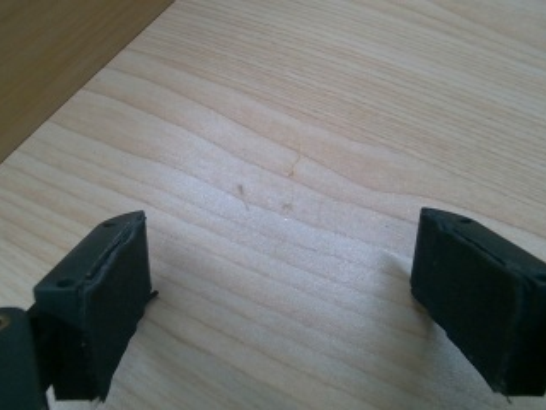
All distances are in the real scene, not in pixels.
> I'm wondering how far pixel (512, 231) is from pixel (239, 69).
Approximately 0.110m.
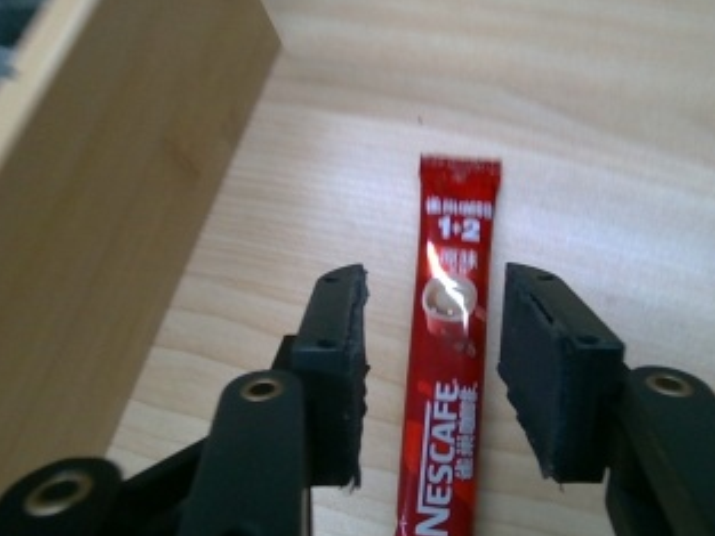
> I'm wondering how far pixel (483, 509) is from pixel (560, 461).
Approximately 0.073m.
